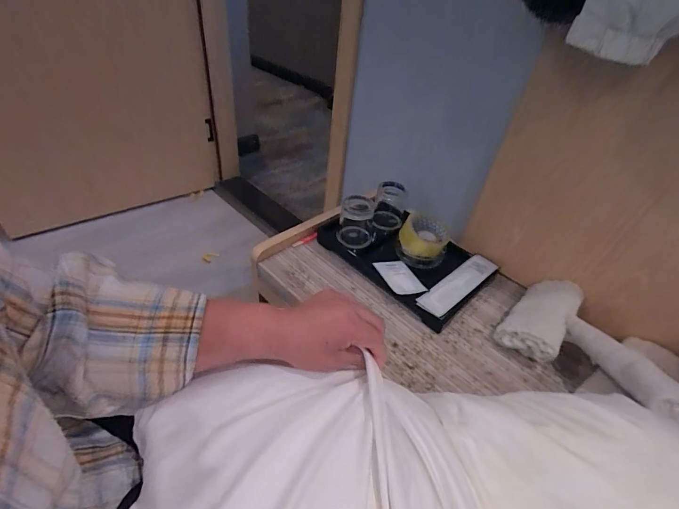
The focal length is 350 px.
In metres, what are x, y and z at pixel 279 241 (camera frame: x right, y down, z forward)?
(-0.127, -0.028, 0.751)

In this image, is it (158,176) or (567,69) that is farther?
(158,176)

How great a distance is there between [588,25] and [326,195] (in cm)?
129.6

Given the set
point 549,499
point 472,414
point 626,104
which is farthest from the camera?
point 626,104

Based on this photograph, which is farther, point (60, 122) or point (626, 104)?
point (60, 122)

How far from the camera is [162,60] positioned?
1.20m

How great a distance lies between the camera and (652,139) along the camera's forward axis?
20.62 inches

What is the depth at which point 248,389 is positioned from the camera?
0.34 metres

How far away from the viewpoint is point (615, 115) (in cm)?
55.2

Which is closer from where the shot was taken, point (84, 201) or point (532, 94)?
point (532, 94)

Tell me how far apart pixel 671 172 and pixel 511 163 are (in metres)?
0.23

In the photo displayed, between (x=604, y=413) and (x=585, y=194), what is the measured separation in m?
0.37

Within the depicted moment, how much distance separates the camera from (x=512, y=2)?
1.651 feet

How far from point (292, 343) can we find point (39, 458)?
18.3 cm

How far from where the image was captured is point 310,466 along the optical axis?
275mm

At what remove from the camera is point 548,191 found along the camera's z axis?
644 millimetres

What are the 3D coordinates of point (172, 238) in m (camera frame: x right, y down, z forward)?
(-0.691, -0.067, 1.463)

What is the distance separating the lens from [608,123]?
1.844 feet

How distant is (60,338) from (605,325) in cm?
81.9

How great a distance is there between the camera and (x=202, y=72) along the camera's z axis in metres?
1.26

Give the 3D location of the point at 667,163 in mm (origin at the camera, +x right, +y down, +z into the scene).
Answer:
(479, -132, 517)

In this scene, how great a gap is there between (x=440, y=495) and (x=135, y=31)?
58.14 inches

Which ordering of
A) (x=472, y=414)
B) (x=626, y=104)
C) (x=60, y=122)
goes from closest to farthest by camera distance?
(x=472, y=414) → (x=626, y=104) → (x=60, y=122)
